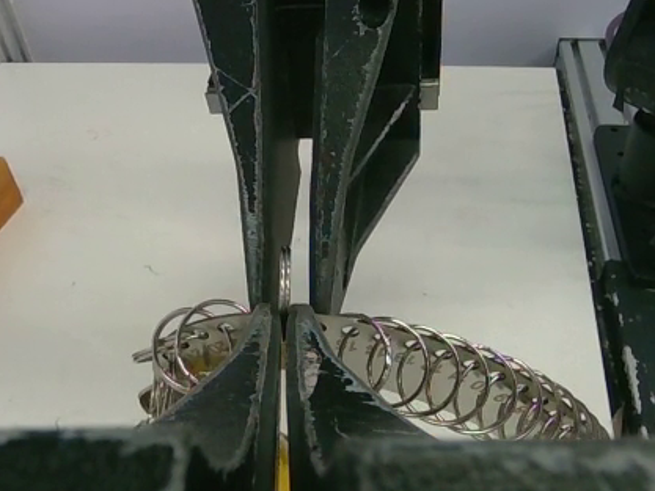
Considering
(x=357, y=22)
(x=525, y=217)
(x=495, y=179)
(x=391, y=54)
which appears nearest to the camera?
(x=357, y=22)

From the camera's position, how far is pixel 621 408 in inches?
13.49

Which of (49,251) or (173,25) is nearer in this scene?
(49,251)

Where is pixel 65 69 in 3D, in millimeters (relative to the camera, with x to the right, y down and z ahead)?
(-336, -225, 761)

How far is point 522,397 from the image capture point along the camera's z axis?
6.15 inches

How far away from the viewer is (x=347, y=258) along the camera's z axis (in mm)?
166

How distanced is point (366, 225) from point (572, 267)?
0.294 meters

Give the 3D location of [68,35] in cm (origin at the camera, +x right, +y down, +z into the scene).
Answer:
(-35.7, -29.0, 81.8)

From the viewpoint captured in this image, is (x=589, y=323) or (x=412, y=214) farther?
(x=412, y=214)

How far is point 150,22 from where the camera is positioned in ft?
2.572

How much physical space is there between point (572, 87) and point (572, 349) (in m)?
0.346

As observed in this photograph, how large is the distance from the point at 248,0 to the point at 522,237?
351mm

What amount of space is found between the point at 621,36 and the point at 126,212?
15.36 inches

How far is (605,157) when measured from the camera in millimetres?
506

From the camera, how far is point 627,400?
345mm

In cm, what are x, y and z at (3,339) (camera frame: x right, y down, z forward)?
(-22.1, 6.5, 40.7)

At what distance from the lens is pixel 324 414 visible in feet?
0.269

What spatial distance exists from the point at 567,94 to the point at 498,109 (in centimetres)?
8.2

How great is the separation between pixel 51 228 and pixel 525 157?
40.8 cm

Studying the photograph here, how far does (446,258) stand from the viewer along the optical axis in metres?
0.442

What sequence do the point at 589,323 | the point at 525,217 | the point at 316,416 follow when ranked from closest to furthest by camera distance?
the point at 316,416
the point at 589,323
the point at 525,217

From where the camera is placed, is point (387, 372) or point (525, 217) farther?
point (525, 217)

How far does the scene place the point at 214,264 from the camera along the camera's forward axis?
453 millimetres
